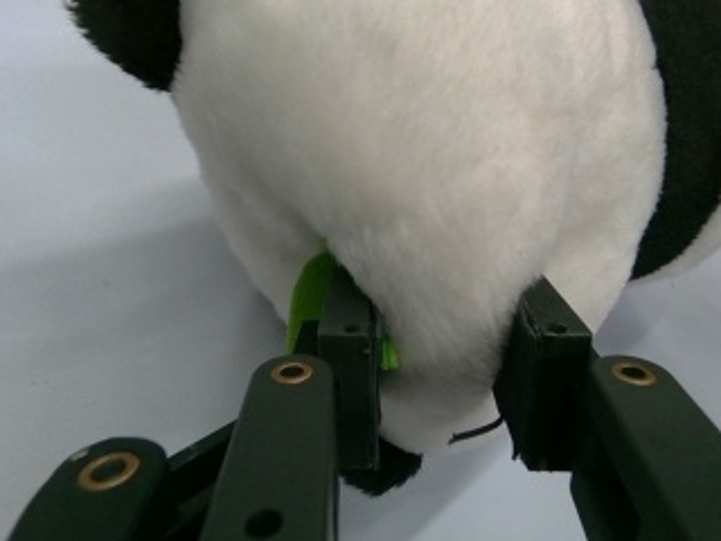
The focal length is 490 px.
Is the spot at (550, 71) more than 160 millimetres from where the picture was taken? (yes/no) No.
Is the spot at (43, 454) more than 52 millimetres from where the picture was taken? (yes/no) Yes.
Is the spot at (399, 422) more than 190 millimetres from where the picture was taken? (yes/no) No.
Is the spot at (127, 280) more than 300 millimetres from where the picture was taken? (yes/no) No.
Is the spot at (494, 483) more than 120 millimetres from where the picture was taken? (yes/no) Yes.
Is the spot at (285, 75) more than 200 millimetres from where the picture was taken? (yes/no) No.
